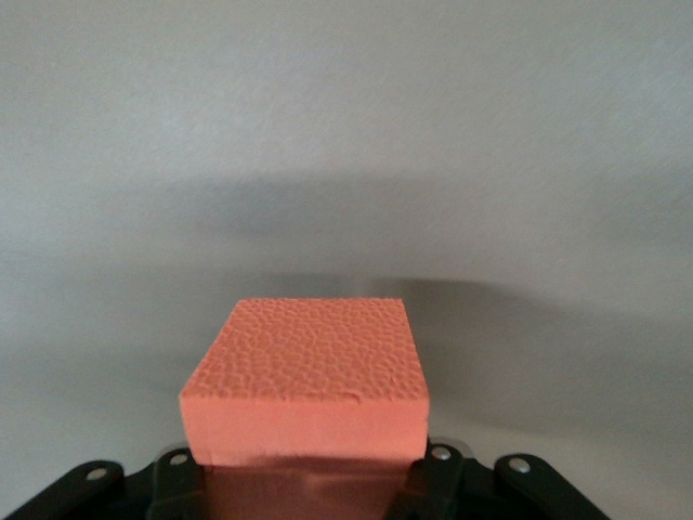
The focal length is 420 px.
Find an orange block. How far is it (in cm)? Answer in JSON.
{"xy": [301, 379], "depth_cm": 11.3}
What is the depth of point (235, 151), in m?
0.228
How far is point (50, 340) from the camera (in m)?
0.316
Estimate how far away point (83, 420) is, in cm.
32.7
